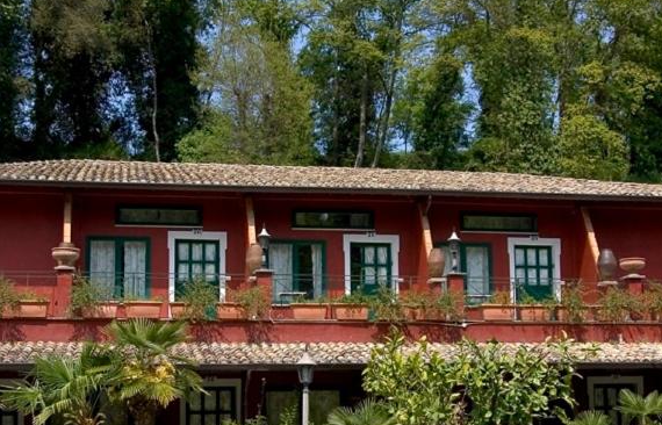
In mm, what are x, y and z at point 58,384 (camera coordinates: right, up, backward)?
(-3930, -2485, -14562)

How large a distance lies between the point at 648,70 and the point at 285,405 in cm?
2557

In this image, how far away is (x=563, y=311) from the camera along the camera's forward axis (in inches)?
786

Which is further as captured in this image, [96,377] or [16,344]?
[16,344]

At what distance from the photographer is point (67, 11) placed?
135 feet

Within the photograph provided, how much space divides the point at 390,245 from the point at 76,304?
7.09 m

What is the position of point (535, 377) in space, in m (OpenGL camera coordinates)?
(1.76, -1.42, -8.78)

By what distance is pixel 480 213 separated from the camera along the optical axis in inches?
882

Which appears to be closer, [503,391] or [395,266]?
[503,391]

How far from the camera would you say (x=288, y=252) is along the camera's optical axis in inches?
839

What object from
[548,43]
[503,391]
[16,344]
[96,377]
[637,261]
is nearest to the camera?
[503,391]

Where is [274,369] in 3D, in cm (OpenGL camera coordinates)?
(-99, -278, -1796)

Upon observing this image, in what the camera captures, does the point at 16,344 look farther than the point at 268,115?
No

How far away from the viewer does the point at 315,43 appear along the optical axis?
42.0m

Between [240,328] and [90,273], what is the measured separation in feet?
12.7

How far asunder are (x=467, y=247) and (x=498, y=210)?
1106mm

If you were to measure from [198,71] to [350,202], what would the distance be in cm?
2269

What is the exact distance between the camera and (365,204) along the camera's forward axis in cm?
2176

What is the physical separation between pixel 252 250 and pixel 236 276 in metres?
1.15

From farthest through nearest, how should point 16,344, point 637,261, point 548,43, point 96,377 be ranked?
point 548,43 → point 637,261 → point 16,344 → point 96,377

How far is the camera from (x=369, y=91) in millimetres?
42876

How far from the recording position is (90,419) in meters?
14.7

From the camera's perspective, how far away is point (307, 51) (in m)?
42.7
